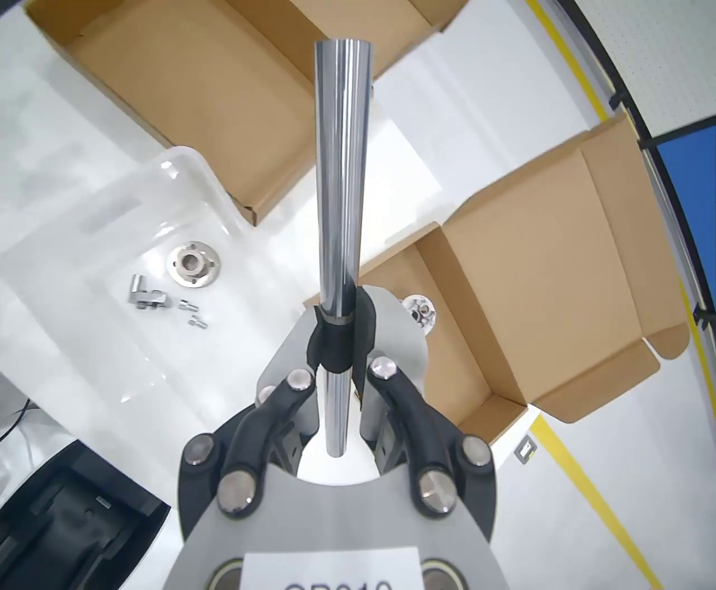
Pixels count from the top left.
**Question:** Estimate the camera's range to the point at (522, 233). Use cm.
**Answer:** Approximately 34.4 cm

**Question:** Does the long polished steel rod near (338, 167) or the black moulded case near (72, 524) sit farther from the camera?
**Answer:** The black moulded case

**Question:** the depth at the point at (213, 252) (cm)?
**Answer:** Approximately 33.9 cm

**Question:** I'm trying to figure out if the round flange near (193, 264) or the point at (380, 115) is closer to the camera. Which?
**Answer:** The round flange near (193, 264)

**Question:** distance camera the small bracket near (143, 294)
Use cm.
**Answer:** Approximately 31.3 cm

